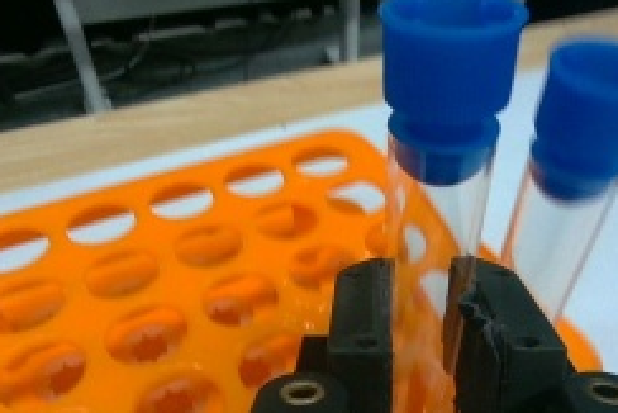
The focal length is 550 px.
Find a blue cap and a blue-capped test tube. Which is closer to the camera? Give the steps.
Blue cap: pixel (454, 29), depth ≈ 5.0 cm
Blue-capped test tube: pixel (606, 82), depth ≈ 7.4 cm
Comparison: 5.0 < 7.4
Answer: blue cap
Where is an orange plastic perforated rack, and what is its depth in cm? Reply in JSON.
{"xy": [67, 333], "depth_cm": 12.3}
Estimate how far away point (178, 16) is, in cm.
186.3
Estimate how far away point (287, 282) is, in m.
0.14
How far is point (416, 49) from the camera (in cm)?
5.1
